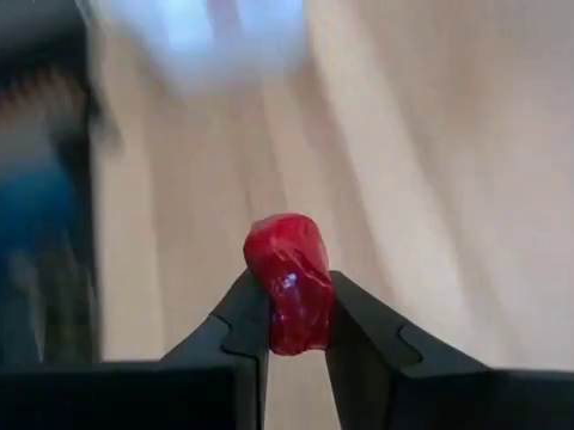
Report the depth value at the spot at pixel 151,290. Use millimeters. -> 229 millimeters.
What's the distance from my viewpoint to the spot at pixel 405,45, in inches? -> 9.6 inches.
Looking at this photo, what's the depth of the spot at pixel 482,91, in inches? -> 8.9 inches.
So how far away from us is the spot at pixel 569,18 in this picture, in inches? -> 9.0 inches.
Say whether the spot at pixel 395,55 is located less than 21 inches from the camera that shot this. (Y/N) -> Y.
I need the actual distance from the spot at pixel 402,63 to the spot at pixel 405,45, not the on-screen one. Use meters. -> 0.013 meters.
